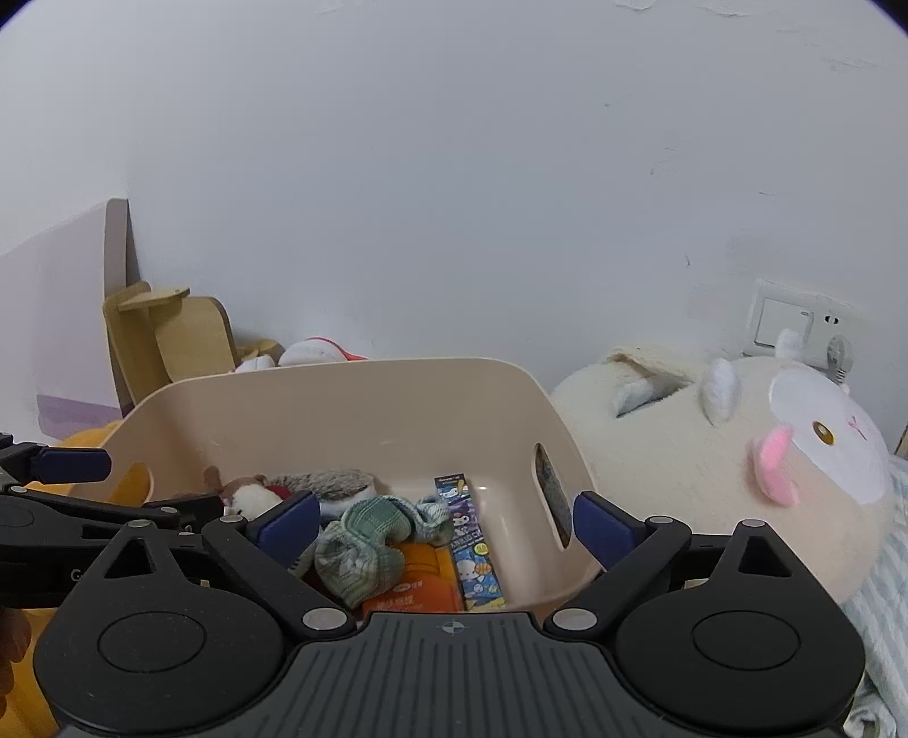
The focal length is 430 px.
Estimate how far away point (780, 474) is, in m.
0.15
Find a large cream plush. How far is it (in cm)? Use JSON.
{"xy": [657, 457], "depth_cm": 21.5}
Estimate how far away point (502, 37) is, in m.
0.28
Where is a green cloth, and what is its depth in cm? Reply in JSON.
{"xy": [354, 562], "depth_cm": 18.7}
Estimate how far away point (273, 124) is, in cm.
35.0
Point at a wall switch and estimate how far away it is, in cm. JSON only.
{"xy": [793, 311], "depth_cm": 34.5}
